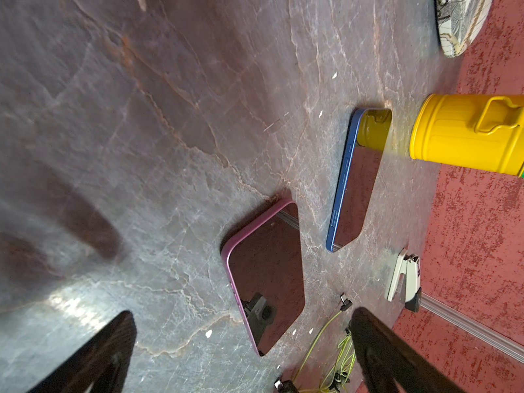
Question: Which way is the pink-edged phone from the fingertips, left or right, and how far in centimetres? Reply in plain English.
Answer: Close to 1.4 centimeters to the right.

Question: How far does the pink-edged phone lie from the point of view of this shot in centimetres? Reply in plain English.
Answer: Estimated at 16.7 centimeters.

